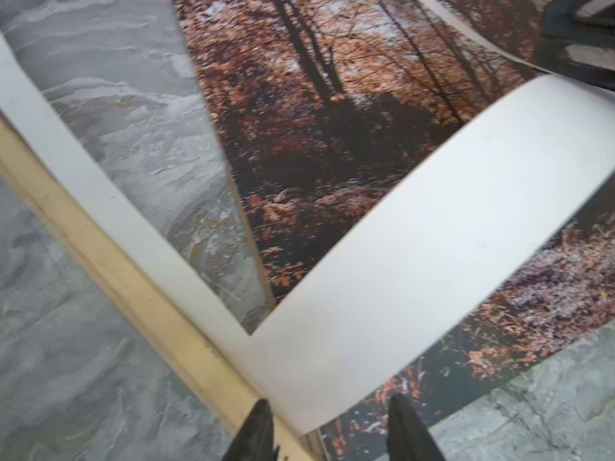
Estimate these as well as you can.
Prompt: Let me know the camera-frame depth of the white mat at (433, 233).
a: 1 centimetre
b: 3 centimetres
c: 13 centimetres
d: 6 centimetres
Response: c

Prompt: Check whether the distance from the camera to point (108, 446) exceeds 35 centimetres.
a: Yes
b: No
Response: b

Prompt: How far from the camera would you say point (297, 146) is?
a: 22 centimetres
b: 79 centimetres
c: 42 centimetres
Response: a

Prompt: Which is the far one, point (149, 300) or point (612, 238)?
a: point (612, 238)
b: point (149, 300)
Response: a

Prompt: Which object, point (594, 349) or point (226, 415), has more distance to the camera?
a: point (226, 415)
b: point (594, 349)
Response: b

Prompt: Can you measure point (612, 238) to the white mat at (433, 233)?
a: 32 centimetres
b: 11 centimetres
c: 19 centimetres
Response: c

